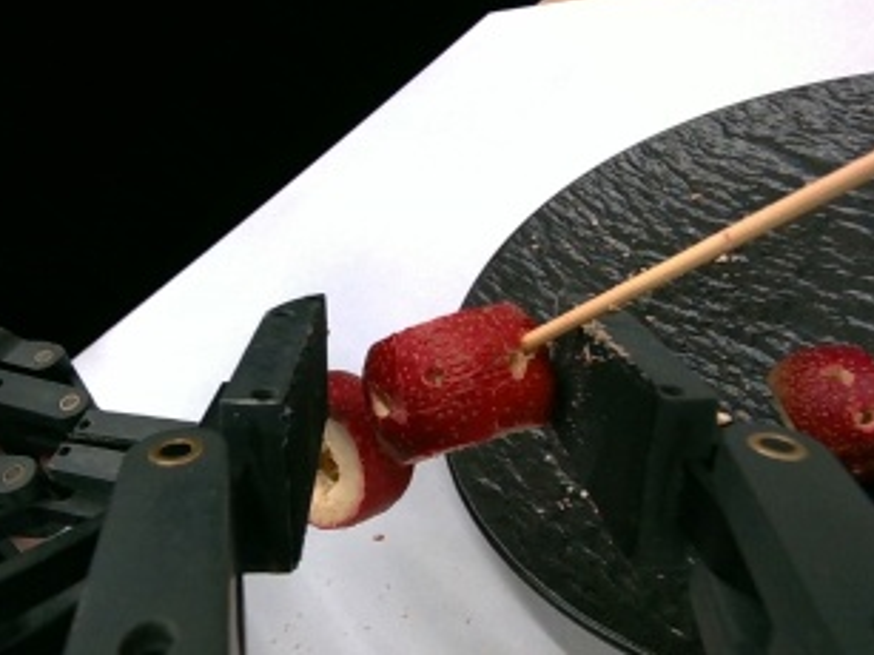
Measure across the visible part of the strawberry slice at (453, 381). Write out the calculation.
Physical size: about 2.8 cm
Endpoints: (370, 405), (549, 355)
Apparent size = sqrt((549 - 370)^2 + (405 - 355)^2) = 186 px
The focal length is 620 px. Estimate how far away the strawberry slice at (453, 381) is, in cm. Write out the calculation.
Distance = focal length * physical size / apparent size = 620 * 2.8 / 186 = 9.3 cm
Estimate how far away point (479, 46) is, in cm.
53.7
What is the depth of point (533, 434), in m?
0.187
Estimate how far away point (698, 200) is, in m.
0.223
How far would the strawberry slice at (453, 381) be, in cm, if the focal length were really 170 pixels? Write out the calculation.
Distance = focal length * physical size / apparent size = 170 * 2.8 / 186 = 2.6 cm
